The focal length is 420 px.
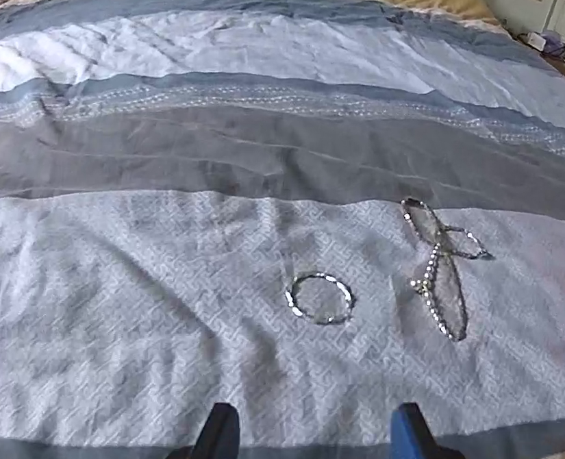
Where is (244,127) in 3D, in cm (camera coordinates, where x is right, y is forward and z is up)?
(-3.6, 37.9, 9.5)

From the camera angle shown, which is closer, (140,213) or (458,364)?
(458,364)

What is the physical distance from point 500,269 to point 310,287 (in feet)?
0.473

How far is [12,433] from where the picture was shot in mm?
159

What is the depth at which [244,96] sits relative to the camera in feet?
1.428

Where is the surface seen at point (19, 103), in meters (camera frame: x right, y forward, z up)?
(-0.310, 0.414, 0.162)

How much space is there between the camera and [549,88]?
0.708 metres

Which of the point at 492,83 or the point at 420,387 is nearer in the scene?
the point at 420,387

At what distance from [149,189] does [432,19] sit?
101.0 cm

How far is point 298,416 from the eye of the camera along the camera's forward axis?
18.6 cm

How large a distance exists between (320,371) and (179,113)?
0.291m

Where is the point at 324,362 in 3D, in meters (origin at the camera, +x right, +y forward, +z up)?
(0.021, 0.211, -0.069)

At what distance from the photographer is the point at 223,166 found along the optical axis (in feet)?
1.062

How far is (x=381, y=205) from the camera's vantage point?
0.312 meters

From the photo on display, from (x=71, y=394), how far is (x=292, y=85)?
0.408 m

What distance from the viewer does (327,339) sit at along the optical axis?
0.727 ft

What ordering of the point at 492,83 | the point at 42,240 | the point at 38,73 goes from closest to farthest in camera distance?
the point at 42,240
the point at 38,73
the point at 492,83

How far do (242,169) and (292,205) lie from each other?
53mm

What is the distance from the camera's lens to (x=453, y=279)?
0.265 m

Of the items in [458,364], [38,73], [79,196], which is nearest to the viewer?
[458,364]

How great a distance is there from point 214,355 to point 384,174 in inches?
8.44

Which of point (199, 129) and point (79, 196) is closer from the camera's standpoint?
point (79, 196)

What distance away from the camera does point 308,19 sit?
0.746 metres
